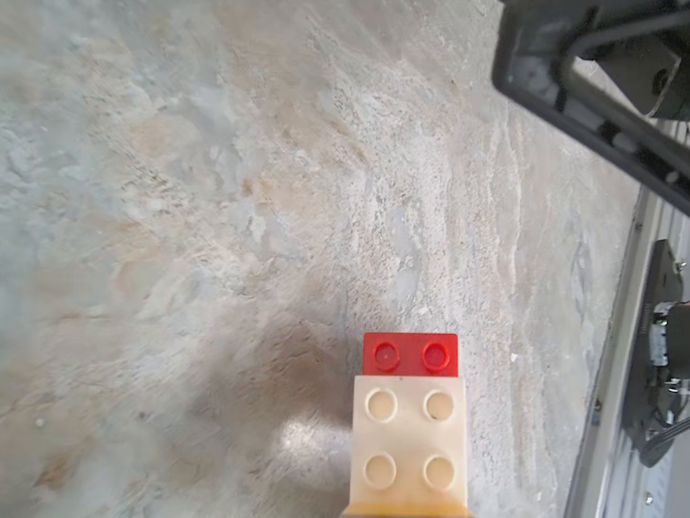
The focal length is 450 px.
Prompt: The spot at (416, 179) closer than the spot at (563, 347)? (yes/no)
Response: yes

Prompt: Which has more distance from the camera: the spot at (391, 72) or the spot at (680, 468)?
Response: the spot at (680, 468)

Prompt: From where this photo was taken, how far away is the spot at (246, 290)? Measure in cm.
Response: 14.6 centimetres

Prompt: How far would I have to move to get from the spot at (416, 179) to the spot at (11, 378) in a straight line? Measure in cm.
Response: 15.1 centimetres

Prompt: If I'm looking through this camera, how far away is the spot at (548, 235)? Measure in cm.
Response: 27.1 centimetres

